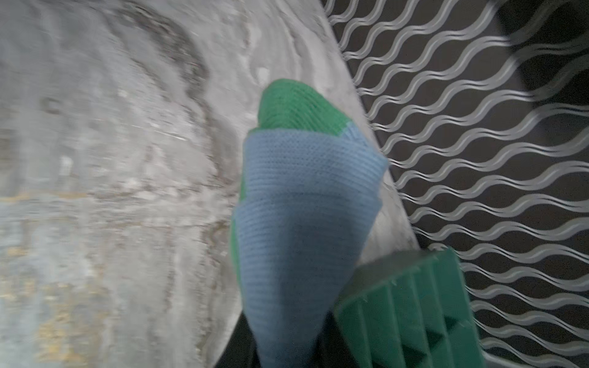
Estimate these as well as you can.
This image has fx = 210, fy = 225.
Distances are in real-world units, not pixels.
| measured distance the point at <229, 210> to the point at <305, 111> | 7.6 inches |
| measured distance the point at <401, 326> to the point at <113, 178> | 15.4 inches |
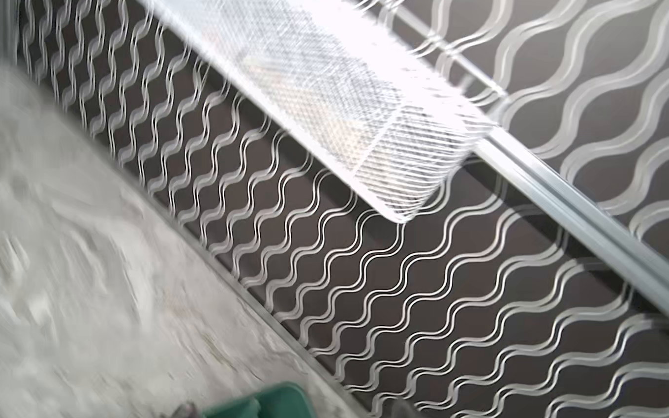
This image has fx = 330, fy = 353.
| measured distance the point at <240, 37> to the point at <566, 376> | 20.3 inches |
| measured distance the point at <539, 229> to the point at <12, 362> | 22.9 inches |
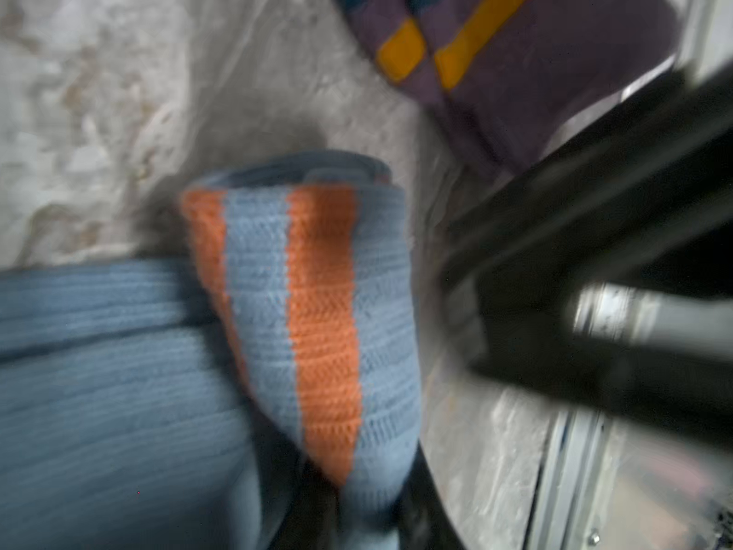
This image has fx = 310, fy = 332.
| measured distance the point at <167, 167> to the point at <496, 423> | 6.2 inches |
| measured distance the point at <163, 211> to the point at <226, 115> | 0.9 inches |
